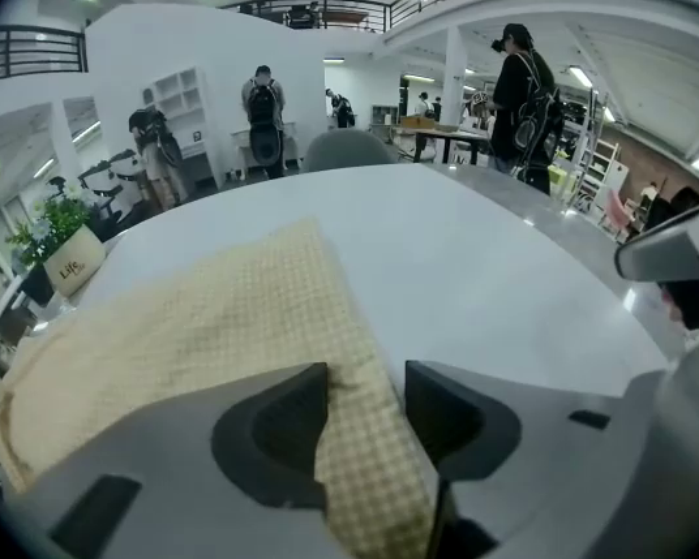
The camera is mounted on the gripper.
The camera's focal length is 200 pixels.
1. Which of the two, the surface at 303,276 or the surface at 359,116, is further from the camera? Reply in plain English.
I think the surface at 359,116.
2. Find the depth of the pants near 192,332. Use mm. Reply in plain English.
145 mm.
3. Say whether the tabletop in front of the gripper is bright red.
No, it's white.
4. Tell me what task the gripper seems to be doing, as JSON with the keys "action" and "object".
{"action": "handling or folding", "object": "checkered cloth"}
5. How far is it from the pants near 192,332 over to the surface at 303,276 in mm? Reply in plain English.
Around 110 mm, point to point.
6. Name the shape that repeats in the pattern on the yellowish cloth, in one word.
Squares
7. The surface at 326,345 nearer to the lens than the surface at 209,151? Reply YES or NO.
YES
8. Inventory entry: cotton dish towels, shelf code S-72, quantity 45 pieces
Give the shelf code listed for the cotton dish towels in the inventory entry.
Shelf code S-72
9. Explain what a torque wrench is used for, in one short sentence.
It tightens a bolt or nut to a specific torque.
